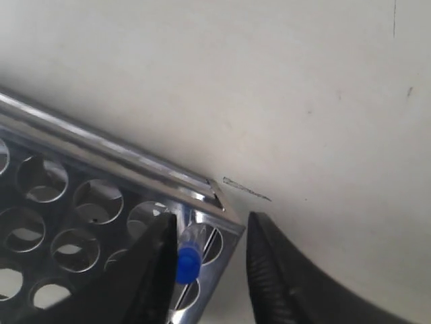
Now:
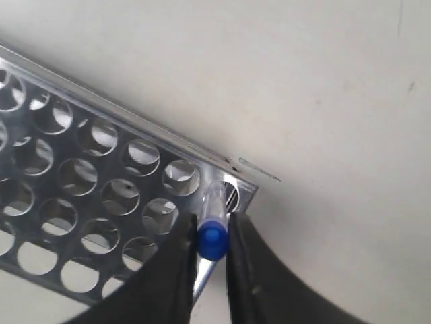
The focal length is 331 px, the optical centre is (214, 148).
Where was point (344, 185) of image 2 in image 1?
[340, 202]
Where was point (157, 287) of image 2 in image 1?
on the gripper
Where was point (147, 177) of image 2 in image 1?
[109, 224]
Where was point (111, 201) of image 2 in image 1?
[66, 254]
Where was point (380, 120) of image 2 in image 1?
[377, 129]
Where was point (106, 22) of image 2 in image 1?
[59, 28]
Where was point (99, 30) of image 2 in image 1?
[51, 38]
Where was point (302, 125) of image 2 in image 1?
[292, 139]
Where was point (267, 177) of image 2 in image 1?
[255, 197]
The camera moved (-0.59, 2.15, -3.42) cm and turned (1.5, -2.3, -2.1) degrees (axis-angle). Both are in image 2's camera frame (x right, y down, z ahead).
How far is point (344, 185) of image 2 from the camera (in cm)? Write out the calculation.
Same point in image 1: (340, 202)
Lens distortion: small
With the camera's turn undone = (340, 202) rotated by (-1.5, 2.3, 2.1) degrees = (354, 217)
Disparity in y = 217 - 185 = 32 px
Pixels from centre = 217 - 148 = 69 px
Depth = (focal length × move down - pixels from centre × move ahead) / disparity = (331 × 2.15 - 69 × (-3.42)) / 32 = (711.65 - (-235.98)) / 32 = 947.63 / 32 = 29.6 cm
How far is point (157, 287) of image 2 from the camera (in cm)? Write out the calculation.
Same point in image 1: it moves with the camera, so can't triangulate
Depth ≈ 7.1 cm
